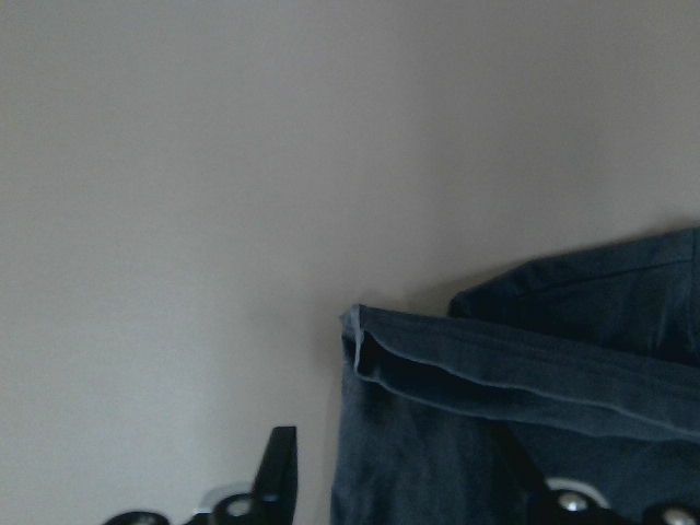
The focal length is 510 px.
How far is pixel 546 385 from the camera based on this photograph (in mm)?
227

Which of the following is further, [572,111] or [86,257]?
[572,111]

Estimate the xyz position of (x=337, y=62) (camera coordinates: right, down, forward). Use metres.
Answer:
(-0.007, -0.106, 0.266)

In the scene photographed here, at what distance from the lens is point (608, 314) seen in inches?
9.77

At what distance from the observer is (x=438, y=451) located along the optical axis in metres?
0.23

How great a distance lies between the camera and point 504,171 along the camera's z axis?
0.26m

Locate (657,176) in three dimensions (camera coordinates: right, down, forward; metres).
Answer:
(0.163, -0.047, 0.269)

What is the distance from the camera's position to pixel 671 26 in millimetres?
280

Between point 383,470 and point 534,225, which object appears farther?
point 534,225

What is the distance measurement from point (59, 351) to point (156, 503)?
0.268 feet

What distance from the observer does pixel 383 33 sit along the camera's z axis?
0.27 m

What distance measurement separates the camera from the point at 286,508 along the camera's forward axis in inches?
4.88

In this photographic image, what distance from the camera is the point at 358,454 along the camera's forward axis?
0.23 metres

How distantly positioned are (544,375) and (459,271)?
2.43 inches

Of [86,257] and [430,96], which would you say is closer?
[86,257]

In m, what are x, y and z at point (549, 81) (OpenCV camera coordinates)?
(0.107, -0.099, 0.274)

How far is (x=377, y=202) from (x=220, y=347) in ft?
0.34

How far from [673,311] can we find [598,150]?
3.55 inches

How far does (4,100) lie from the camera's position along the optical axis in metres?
0.25

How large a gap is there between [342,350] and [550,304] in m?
0.10

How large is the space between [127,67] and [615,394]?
0.927 feet
